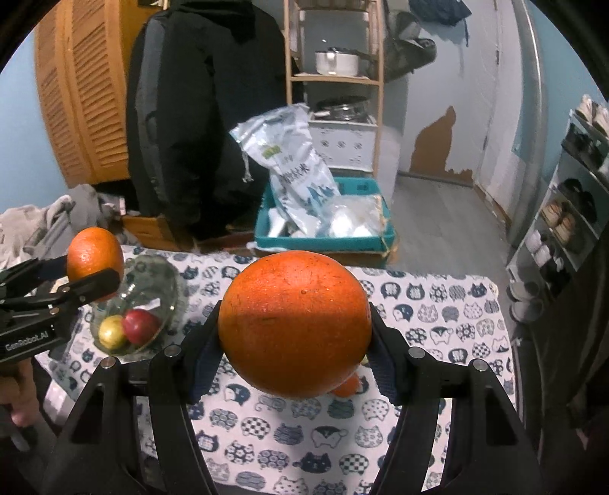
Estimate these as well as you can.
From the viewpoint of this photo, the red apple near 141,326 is 0.32 meters away.
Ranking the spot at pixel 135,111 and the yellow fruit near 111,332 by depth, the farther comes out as the spot at pixel 135,111.
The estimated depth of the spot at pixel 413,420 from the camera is 0.04 meters.
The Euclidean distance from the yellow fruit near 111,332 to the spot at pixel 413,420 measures 0.47 meters.
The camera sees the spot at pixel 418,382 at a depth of 0.06 meters.
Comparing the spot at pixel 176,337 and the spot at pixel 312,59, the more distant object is the spot at pixel 312,59.
